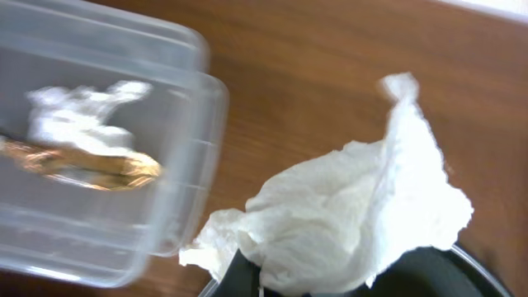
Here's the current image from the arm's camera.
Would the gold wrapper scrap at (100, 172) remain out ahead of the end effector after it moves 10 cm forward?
yep

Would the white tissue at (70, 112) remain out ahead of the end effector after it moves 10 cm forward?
yep

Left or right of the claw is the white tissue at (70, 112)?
left

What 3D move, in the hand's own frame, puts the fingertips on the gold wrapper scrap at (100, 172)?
15.7 cm left, 6.0 cm down and 14.7 cm forward

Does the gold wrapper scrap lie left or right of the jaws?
left

